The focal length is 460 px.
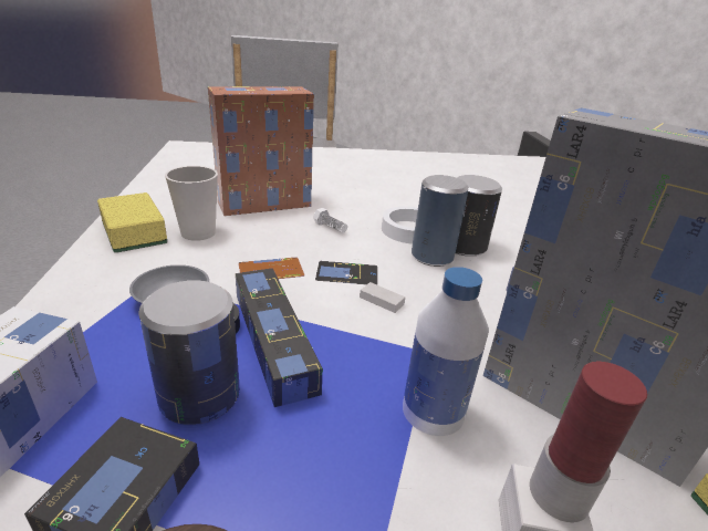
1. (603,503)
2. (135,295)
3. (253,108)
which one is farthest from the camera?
(253,108)

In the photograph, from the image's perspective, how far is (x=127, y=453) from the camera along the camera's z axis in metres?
0.346

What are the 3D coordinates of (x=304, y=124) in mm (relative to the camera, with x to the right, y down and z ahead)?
(-82, -234, 757)

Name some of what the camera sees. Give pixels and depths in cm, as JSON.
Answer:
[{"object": "bolt", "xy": [328, 220], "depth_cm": 75.6}, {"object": "box", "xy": [616, 280], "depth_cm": 36.1}, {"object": "cup", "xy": [194, 200], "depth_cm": 65.8}, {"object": "cylinder", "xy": [596, 420], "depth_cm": 25.8}]

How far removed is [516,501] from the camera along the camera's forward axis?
0.319 meters

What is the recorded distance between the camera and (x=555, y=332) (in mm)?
411

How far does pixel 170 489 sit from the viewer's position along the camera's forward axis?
13.23 inches

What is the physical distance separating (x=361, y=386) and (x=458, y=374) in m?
0.120

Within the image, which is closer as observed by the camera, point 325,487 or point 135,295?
point 325,487

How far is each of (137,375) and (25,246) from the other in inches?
75.41

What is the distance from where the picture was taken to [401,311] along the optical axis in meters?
0.576

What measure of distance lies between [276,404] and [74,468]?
16.2 centimetres

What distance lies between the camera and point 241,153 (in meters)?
0.738

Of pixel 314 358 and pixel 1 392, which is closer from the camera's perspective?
pixel 1 392

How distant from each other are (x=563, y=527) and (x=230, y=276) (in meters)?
0.469

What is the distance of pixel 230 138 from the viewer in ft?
2.360

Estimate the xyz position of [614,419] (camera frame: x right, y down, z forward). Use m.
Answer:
(0.145, 0.086, 0.253)

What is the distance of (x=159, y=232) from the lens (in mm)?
670
